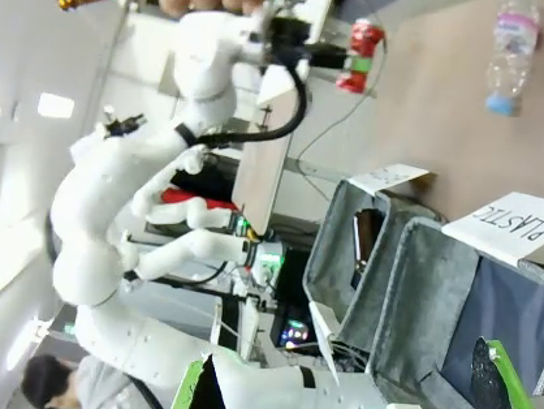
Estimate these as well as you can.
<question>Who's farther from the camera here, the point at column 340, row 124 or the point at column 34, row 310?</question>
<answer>The point at column 34, row 310 is further.</answer>
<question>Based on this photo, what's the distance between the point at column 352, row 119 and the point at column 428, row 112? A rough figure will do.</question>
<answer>Approximately 173 cm.</answer>
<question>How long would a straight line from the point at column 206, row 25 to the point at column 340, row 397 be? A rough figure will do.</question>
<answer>Close to 75 cm.</answer>
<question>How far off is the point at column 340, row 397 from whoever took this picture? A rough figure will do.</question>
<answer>84 cm or so.</answer>
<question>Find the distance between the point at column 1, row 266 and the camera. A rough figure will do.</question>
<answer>Its depth is about 366 cm.</answer>
